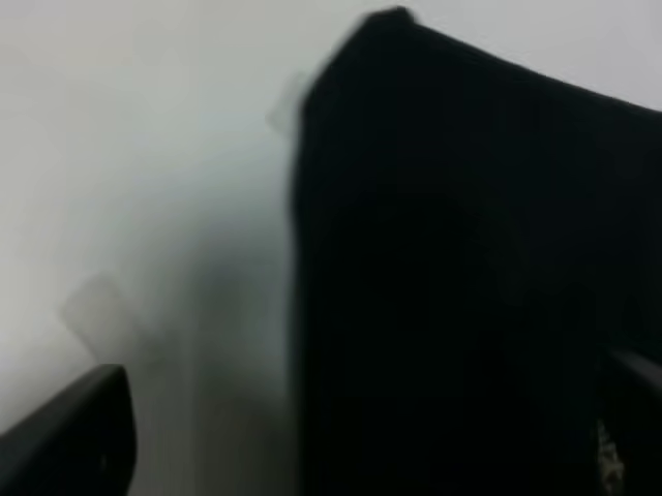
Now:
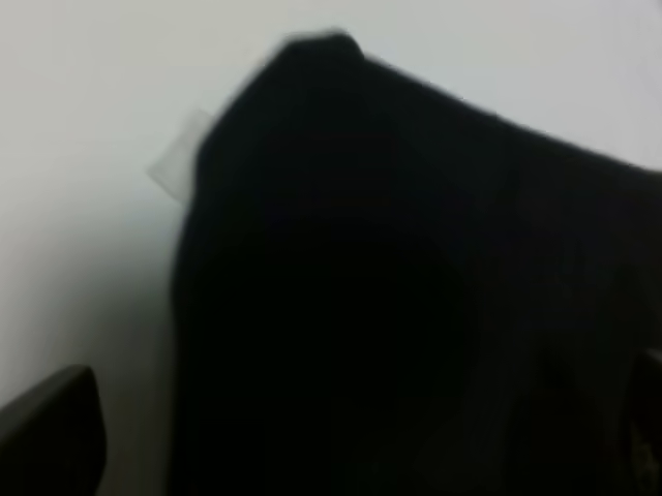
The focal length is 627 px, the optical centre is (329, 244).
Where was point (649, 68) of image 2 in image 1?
out of view
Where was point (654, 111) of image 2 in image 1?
out of view
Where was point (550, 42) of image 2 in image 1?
[594, 18]
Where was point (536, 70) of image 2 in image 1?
[579, 44]
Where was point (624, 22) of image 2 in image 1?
out of view
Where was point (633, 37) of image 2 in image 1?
out of view
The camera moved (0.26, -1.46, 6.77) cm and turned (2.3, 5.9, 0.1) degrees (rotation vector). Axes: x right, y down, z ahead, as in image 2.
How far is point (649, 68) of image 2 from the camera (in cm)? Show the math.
Same point in image 1: out of view, so can't triangulate
Estimated depth ~ 41.9 cm
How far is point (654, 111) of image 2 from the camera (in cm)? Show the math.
Same point in image 1: out of view, so can't triangulate
Estimated depth ~ 39.9 cm
